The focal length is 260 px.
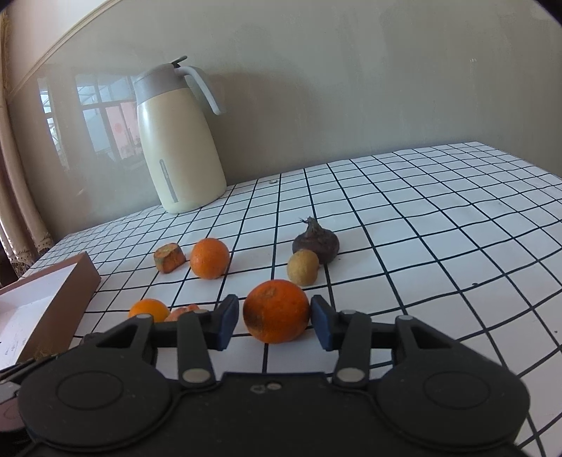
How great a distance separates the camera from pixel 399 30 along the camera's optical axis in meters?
0.356

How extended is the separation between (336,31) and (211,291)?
1.638 feet

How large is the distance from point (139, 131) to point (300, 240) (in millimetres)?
362

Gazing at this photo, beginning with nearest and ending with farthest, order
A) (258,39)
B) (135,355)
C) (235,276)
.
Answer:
1. (135,355)
2. (235,276)
3. (258,39)

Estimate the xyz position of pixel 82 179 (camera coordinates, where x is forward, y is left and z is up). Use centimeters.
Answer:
(53.9, 50.6, 15.4)

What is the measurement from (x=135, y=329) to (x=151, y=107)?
1.324 ft

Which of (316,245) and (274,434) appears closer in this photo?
(274,434)

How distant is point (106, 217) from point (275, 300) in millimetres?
645

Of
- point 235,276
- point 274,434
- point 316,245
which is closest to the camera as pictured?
point 274,434

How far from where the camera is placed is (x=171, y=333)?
8.5cm

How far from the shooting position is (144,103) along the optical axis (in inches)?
14.08

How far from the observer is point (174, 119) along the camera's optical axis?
0.371 metres

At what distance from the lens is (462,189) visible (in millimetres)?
267

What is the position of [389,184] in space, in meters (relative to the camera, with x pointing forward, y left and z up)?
(0.333, -0.157, 0.075)

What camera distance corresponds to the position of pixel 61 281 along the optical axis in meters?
0.276

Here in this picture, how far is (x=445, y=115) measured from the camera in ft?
1.403

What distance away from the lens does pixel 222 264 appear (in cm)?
23.1

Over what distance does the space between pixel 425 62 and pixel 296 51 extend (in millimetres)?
269

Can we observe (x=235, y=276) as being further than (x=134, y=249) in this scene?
No

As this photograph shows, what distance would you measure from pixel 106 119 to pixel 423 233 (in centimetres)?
64.7

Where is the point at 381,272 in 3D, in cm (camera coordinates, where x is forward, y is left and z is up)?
(19.0, -8.2, -2.7)

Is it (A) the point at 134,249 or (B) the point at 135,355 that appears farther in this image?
(A) the point at 134,249

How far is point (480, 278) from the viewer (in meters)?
0.147
